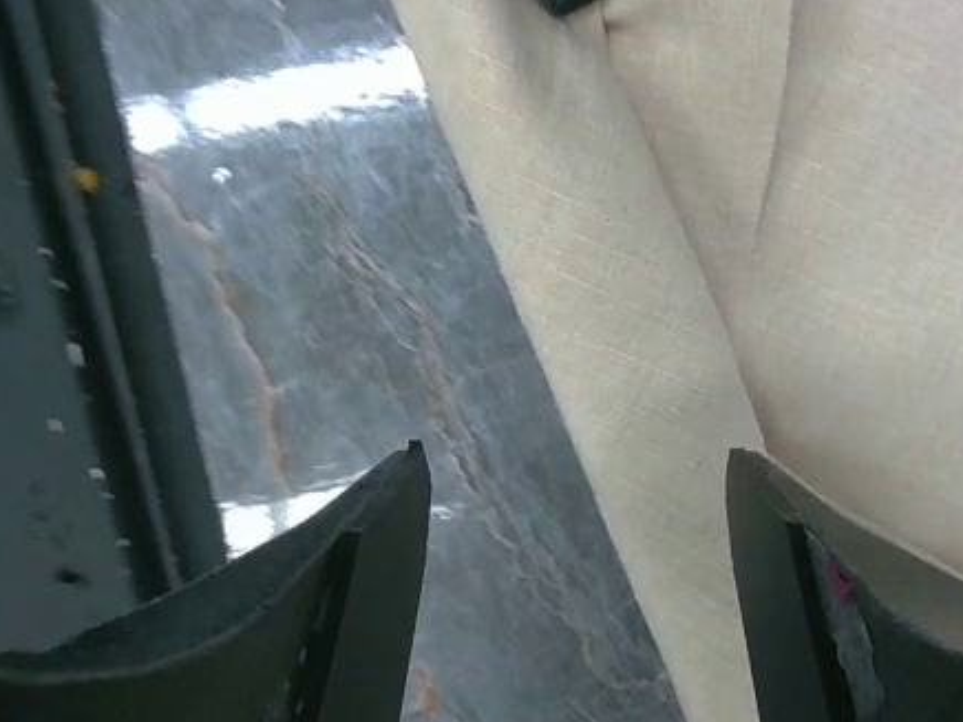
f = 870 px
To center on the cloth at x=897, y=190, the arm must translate right.
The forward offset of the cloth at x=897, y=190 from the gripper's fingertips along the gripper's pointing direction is 8.8 cm.
